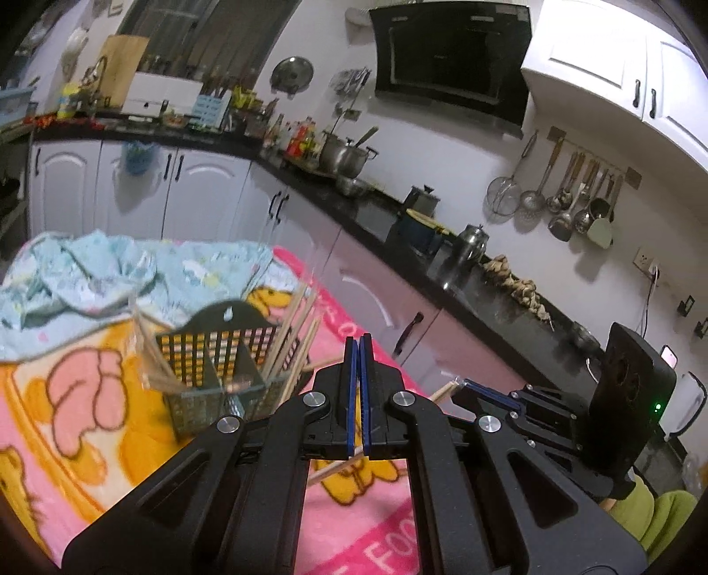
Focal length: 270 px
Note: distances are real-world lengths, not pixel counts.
how far between the point at (301,171) and the point at (193,129) -> About 85.7 centimetres
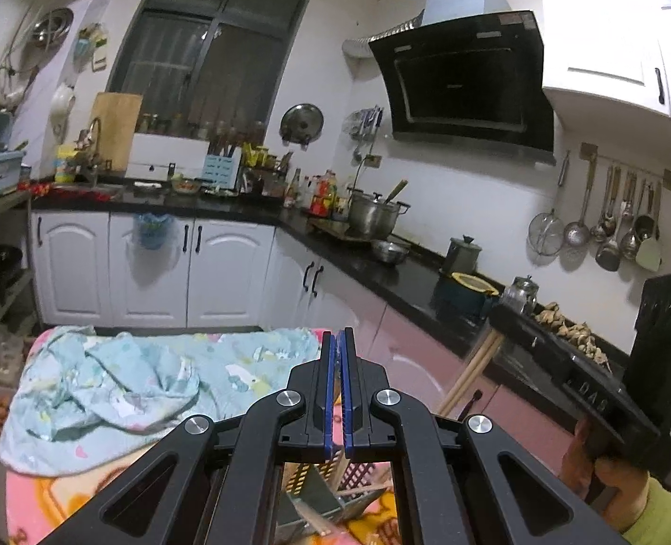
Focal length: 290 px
how far between the point at (276,77) and the point at (129,376) -> About 199.9 centimetres
